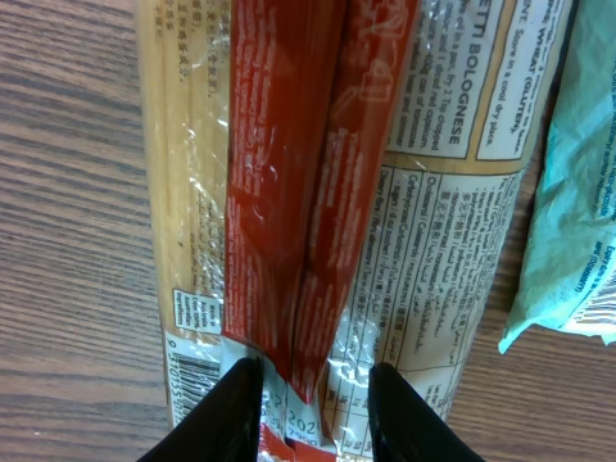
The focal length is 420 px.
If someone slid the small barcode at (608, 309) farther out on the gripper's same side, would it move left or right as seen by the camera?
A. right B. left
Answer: A
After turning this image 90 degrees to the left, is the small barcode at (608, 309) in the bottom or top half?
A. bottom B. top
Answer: B
